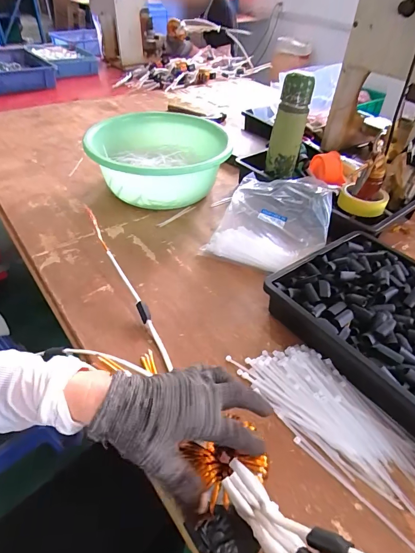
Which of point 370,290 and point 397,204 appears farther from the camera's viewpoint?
point 397,204

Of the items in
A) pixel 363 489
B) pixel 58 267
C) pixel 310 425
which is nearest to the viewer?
pixel 363 489

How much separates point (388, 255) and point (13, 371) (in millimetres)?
542

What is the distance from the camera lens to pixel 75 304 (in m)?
0.53

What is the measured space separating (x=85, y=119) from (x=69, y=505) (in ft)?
3.40

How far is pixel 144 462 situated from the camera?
0.921 ft

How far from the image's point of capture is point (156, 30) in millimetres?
1603

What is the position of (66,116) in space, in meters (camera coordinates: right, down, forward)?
(-0.447, -0.510, 1.091)

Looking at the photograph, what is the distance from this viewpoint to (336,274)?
519 mm

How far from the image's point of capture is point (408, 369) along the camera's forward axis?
1.342 feet

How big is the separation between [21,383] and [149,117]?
715mm

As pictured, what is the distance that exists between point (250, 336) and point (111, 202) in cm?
45.7

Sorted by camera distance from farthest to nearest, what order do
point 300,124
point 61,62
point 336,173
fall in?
point 61,62 > point 336,173 > point 300,124

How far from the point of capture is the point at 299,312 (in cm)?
46.5

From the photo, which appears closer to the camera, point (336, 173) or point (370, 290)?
point (370, 290)

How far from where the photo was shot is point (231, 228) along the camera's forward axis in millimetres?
659

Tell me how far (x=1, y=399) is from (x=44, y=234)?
43.1cm

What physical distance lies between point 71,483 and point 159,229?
0.45 m

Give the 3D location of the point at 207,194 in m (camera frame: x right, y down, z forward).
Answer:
(0.001, -0.182, 0.767)

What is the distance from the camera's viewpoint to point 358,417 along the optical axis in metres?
0.41

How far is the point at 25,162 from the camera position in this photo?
880 mm

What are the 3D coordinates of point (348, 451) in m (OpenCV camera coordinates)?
(0.160, 0.198, 0.388)
